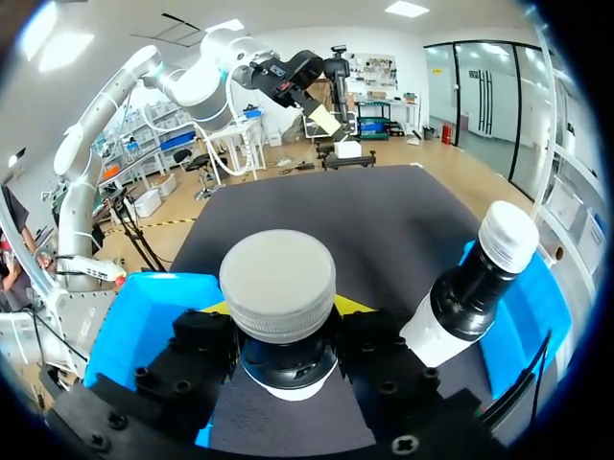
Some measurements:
Prompt: How far into the scene is the cap at x=279, y=282, counting from the camera in m? Digits only.
Response: 0.07

Prompt: Tell me which of the spot at pixel x=198, y=175 and the spot at pixel x=178, y=151 is more distant from the lens.
Response: spot at pixel x=198, y=175

Prompt: Tell me the distance from the viewpoint to the spot at pixel x=324, y=393. Answer in m. Digits only.
Response: 0.16

Prompt: Are the camera and the spot at pixel x=137, y=195 separated by more than 1 m?
Response: Yes

Prompt: Can you estimate how far the spot at pixel x=348, y=162 is from the cap at x=279, y=282 in m? Digits only.
Response: 2.39

